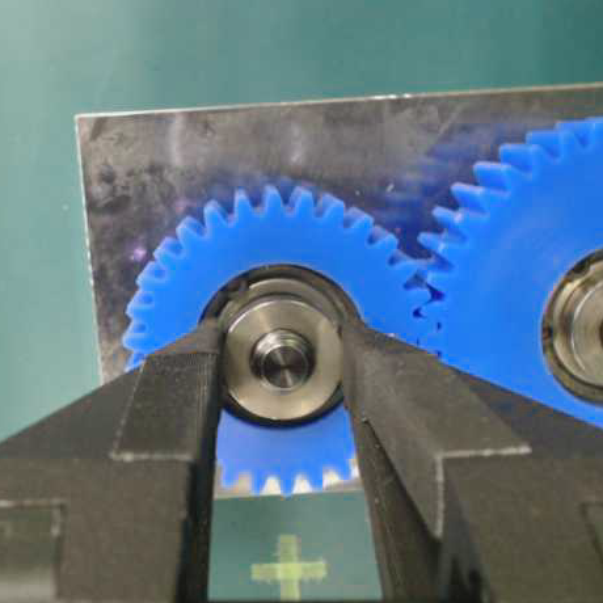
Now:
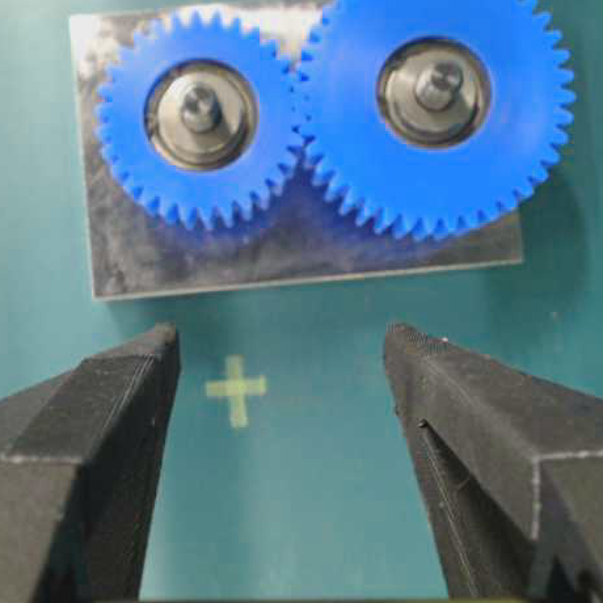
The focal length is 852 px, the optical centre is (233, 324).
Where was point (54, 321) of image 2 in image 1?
hidden
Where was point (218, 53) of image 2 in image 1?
[310, 258]
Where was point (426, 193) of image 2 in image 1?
hidden
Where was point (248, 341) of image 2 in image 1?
[306, 517]
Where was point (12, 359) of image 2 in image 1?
hidden
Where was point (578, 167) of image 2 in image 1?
out of view
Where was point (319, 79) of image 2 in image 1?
[458, 301]
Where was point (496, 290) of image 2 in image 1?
out of view
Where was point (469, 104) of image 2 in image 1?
out of view
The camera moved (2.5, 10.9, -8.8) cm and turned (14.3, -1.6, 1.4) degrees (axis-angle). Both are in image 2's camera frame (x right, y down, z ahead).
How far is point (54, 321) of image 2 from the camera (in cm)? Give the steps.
In image 1: hidden, so can't triangulate
Depth ≈ 31.8 cm
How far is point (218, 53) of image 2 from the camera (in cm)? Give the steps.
In image 1: (310, 258)
Lens distortion: small
With the camera's turn undone = (310, 258) rotated by (-14.3, 1.6, -1.4) degrees = (336, 470)
Shift in y = 470 − 53 = 417 px
Pixels from centre = 470 − 324 = 146 px
Depth = (focal length × move down − pixels from centre × move ahead) ÷ shift = (852 × 10.9 − 146 × (-8.8)) ÷ 417 = (9286.8 − (-1284.8)) ÷ 417 = 10571.6 ÷ 417 = 25.4 cm
